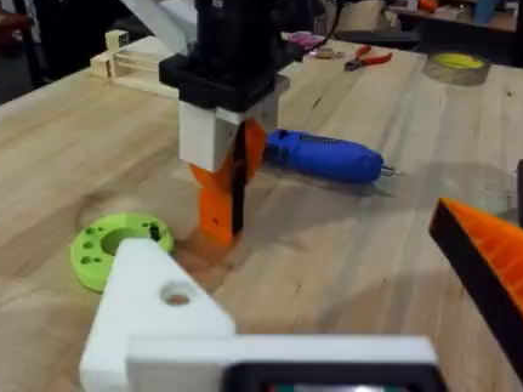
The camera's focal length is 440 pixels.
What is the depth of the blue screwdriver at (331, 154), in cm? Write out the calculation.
Real size ≈ 4.5 cm
Endpoints: (327, 179), (334, 140)
Size in the image = √((334 − 327)² + (179 − 140)²) = 40 px
Depth = focal length × real size ÷ size in the image = 440 × 4.5 ÷ 40 = 49.5 cm
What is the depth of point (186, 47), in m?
0.304
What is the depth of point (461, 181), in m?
0.511
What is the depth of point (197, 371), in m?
0.104
